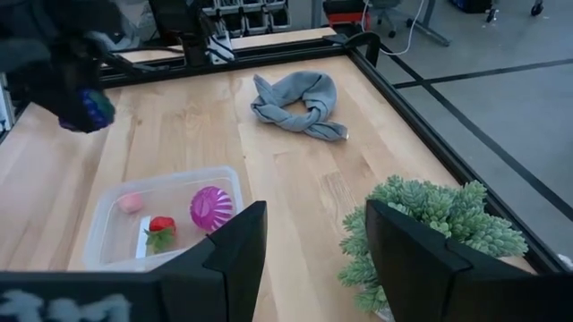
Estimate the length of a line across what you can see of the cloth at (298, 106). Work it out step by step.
Actual span ≈ 15.2 cm
Edges: (251, 106), (334, 106)
Span in pixels = 334 − 251 = 83 px
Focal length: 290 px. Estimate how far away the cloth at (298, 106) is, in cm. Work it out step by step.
Depth = focal length × actual span / span in pixels = 290 × 15.2 / 83 = 53.1 cm
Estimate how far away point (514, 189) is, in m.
1.48
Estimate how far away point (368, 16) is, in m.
2.68
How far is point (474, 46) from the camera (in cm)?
266.6
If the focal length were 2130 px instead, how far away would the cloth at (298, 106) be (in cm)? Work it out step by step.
Depth = focal length × actual span / span in pixels = 2130 × 15.2 / 83 = 390.1 cm
